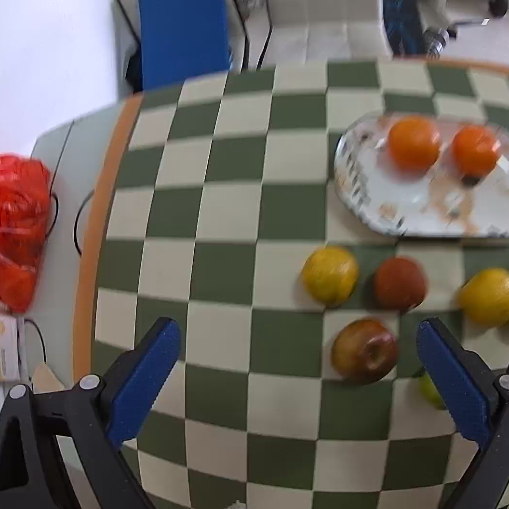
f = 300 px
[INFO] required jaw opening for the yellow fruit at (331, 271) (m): 0.05
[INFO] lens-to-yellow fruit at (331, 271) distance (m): 0.27
